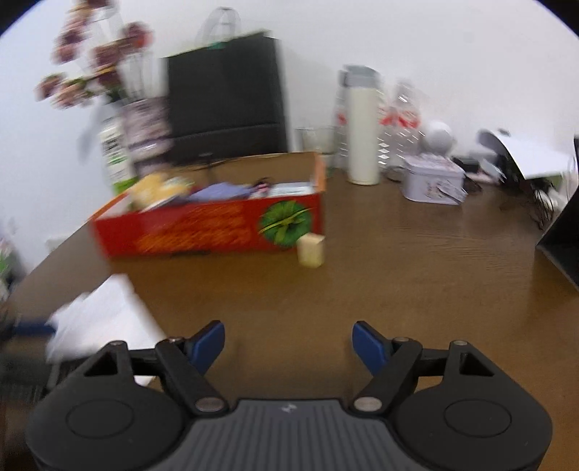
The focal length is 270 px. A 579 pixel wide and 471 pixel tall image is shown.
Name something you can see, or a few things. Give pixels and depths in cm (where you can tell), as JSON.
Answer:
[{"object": "tissue", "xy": [105, 319], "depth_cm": 22.6}, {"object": "cream block", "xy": [311, 250], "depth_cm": 26.9}, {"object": "white flask", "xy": [362, 134], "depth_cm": 42.9}, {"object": "glass", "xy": [318, 141]}, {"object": "box", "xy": [214, 228], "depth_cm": 29.4}, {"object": "small tin", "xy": [432, 181], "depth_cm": 38.0}]

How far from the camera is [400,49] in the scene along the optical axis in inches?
16.46

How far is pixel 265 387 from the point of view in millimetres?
168

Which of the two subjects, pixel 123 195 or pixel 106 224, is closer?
pixel 106 224

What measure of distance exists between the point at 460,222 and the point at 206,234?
1.145 ft

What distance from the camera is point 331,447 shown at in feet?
0.139

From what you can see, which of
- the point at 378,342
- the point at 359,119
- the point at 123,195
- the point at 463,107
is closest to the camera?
the point at 378,342

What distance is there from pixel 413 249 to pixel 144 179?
404 mm

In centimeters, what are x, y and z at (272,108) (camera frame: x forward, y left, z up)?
(44.8, 3.6, 28.3)

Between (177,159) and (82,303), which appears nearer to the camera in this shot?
(82,303)

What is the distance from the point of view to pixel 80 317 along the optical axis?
0.748 feet

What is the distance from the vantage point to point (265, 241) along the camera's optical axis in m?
0.300

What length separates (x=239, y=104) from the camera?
0.453 meters

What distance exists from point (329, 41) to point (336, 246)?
1.559 feet

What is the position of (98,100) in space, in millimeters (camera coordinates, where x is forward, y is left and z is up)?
(538, 576, 473)

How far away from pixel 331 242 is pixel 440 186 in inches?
8.94

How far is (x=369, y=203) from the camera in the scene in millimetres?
410

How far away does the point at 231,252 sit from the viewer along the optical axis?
12.33 inches
